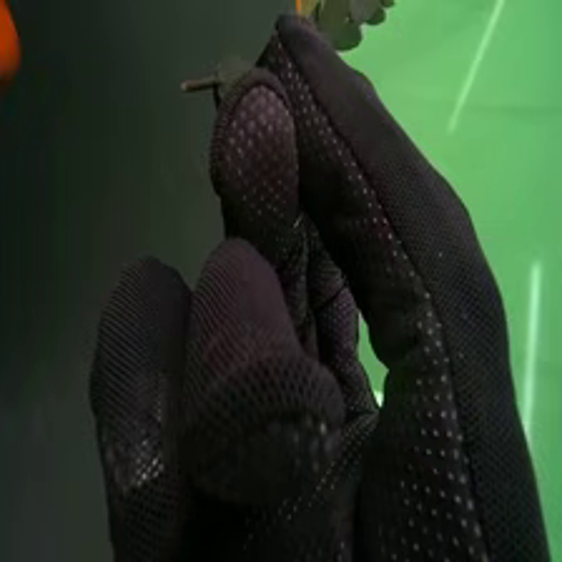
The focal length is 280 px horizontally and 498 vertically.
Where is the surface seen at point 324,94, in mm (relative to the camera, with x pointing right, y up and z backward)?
(10, 26, -71)

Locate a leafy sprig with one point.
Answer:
[344, 18]

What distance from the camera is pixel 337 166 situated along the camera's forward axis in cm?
6.8

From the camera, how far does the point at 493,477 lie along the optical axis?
53mm

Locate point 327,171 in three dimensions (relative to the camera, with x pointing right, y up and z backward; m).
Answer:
(0.011, 0.015, -0.069)

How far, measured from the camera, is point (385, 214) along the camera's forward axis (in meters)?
0.06

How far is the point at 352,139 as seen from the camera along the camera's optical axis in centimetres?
6.7

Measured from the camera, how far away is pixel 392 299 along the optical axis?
6.4cm

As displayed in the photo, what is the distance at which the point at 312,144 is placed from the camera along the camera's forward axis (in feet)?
0.23

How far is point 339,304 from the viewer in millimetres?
107

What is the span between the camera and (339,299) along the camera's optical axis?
0.353 ft
